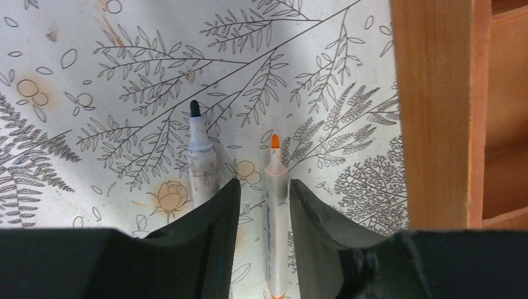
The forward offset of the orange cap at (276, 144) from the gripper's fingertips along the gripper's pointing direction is 1.4 centimetres.
